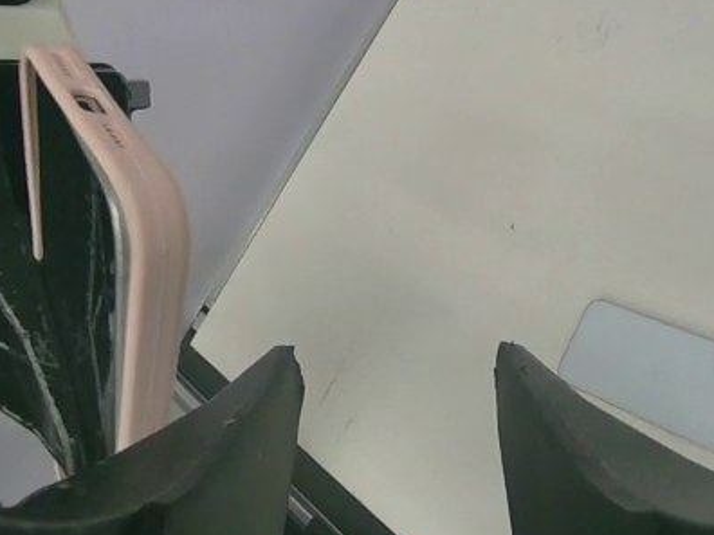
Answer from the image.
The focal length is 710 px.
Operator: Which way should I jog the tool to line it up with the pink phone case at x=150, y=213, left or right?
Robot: Easy: left.
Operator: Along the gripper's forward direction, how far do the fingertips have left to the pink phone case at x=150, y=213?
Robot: 7 mm in the pointing direction.
